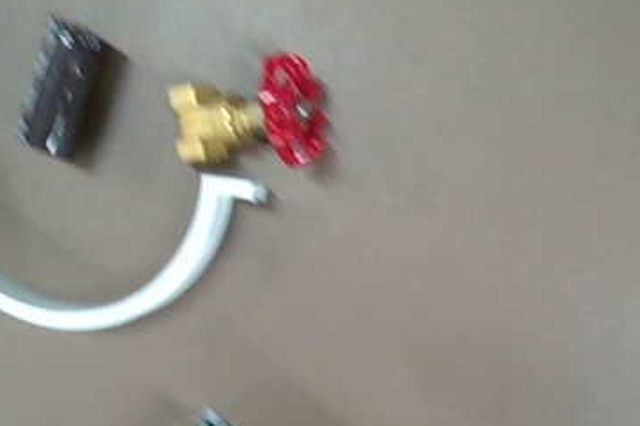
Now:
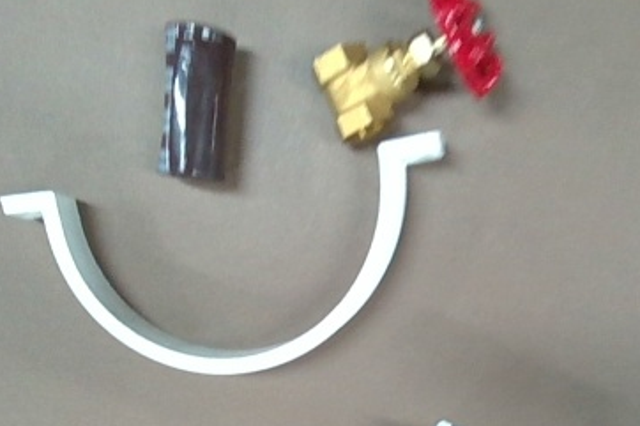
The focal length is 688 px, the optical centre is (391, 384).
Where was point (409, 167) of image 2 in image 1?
[235, 199]
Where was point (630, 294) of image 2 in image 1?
[386, 355]
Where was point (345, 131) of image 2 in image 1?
[182, 156]
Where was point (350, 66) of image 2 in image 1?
[196, 103]
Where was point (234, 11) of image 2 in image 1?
[117, 19]
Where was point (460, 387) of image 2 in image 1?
[234, 388]
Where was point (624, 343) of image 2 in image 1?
[373, 392]
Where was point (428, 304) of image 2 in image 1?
[224, 314]
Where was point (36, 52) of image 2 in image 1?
out of view
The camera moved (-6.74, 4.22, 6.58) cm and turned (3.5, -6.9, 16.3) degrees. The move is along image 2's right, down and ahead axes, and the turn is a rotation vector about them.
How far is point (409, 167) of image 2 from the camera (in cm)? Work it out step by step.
In image 1: (235, 199)
Lens distortion: small
Without the rotation = (235, 199) rotated by (-3.5, 6.9, -16.3) degrees = (283, 284)
Shift in x = 283 - 409 = -126 px
Pixels from centre = 283 - 391 = -108 px
Depth = (focal length × move right - pixels from centre × move ahead) / shift = (688 × (-6.74) - (-108) × 6.58) / (-126) = (-4637.12 - (-710.64)) / (-126) = -3926.48 / (-126) = 31.2 cm
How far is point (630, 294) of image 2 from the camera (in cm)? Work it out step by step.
In image 1: (386, 355)
Lens distortion: small
Without the rotation = (386, 355) rotated by (-3.5, 6.9, -16.3) degrees = (466, 387)
Shift in x = 466 - 630 = -164 px
Pixels from centre = 466 - 391 = 75 px
Depth = (focal length × move right - pixels from centre × move ahead) / shift = (688 × (-6.74) - 75 × 6.58) / (-164) = (-4637.12 - 493.5) / (-164) = -5130.62 / (-164) = 31.3 cm
